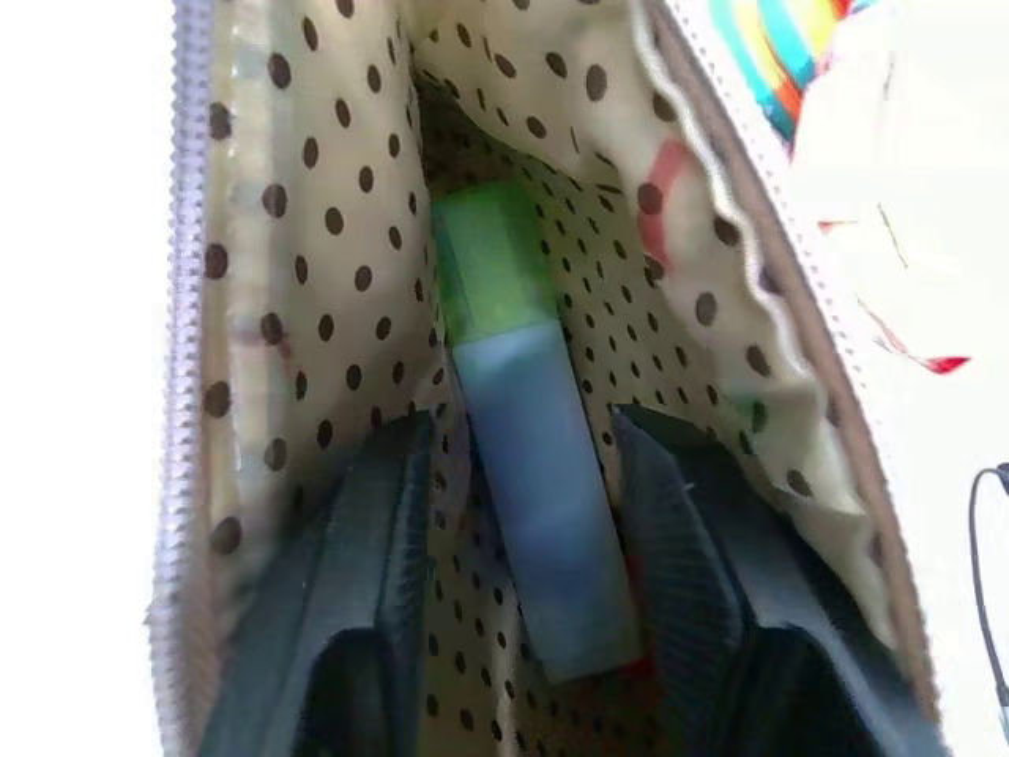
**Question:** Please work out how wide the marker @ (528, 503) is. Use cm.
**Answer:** 2.2 cm

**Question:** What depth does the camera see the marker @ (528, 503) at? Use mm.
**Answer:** 121 mm

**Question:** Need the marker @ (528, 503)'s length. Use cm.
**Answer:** 9.7 cm

